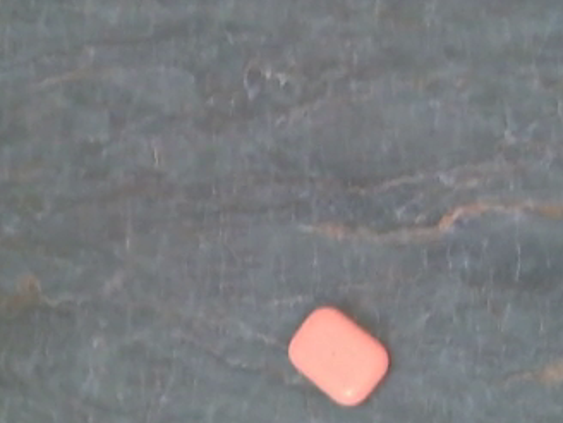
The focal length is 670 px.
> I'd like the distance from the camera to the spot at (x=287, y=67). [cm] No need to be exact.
The depth is 50 cm.
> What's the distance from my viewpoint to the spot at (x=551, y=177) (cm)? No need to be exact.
I'd say 42 cm.
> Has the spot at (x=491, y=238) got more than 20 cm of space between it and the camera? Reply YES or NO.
YES
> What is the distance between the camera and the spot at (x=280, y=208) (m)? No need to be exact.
0.47 m or so.
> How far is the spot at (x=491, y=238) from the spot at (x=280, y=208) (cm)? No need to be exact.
About 14 cm, straight-line.
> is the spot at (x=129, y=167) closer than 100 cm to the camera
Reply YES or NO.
YES
